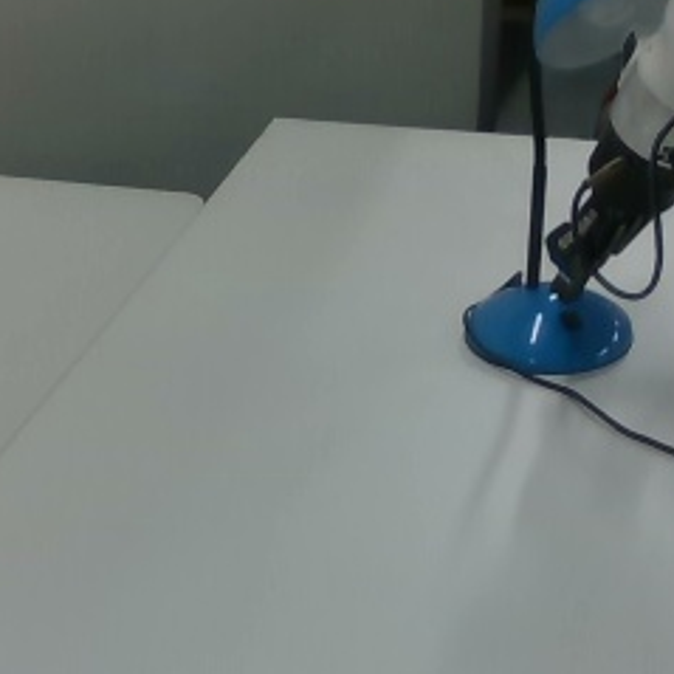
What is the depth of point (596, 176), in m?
1.301
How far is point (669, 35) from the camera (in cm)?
118.8
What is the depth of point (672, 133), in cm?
122.6
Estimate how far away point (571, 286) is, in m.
1.406
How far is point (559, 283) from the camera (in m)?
1.408
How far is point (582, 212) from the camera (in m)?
1.320
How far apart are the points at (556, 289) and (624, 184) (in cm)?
14.4
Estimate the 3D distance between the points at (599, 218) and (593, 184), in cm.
2.6
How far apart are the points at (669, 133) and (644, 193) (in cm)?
6.3
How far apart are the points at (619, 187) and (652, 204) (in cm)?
2.9
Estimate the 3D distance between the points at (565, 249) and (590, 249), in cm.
5.0
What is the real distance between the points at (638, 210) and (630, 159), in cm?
3.9
